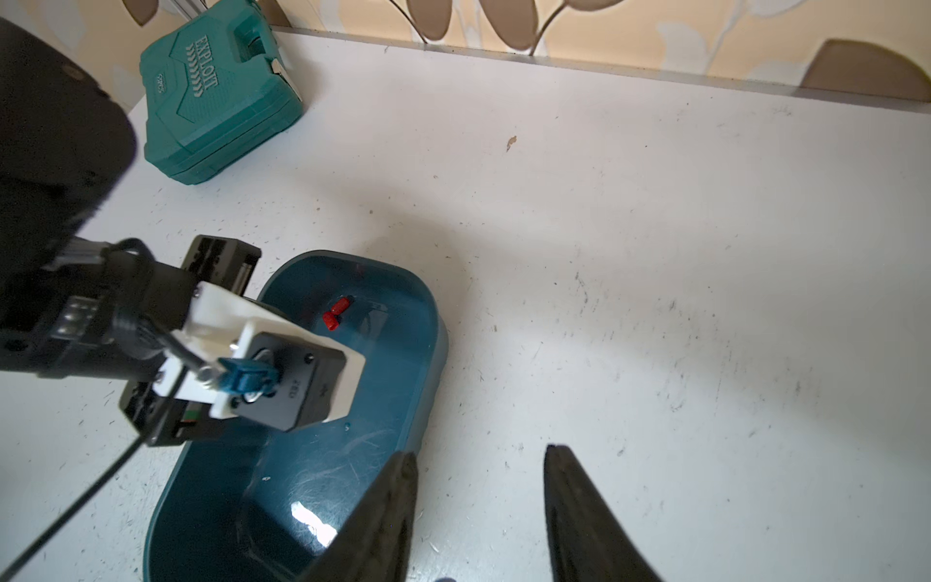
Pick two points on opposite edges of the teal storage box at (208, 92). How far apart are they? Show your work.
Physical size ≈ 19.4 cm
Edges: (147, 132), (278, 49)
Apparent size = √((278 - 147)² + (132 - 49)²) = 155 px
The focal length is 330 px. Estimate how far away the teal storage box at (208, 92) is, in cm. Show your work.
Distance from the camera = focal length · physical size / apparent size = 330 · 19.4 / 155 = 41.3 cm
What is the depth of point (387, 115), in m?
0.412
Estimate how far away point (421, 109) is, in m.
0.403
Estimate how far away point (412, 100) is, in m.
0.412
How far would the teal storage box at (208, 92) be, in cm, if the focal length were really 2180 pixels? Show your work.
Distance from the camera = focal length · physical size / apparent size = 2180 · 19.4 / 155 = 272.9 cm
